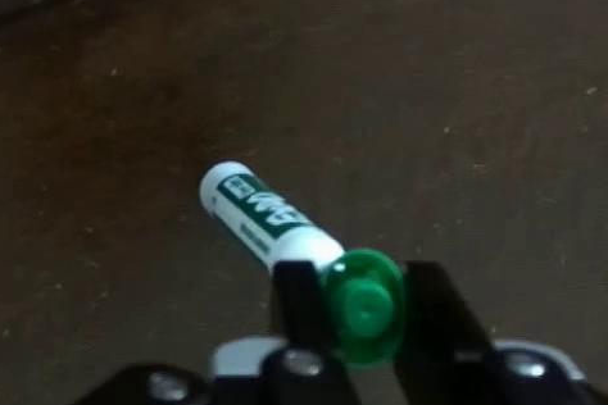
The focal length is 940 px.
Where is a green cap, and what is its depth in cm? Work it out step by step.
Pixel: (362, 281)
Endpoints: (355, 250), (382, 361)
Size in the image = √((382 − 355)² + (361 − 250)²) = 114 px
Physical size ≈ 2.0 cm
Depth = focal length × physical size ÷ size in the image = 940 × 2.0 ÷ 114 = 16.5 cm
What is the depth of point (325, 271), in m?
0.17
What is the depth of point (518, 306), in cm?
31.7
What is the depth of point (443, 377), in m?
0.14
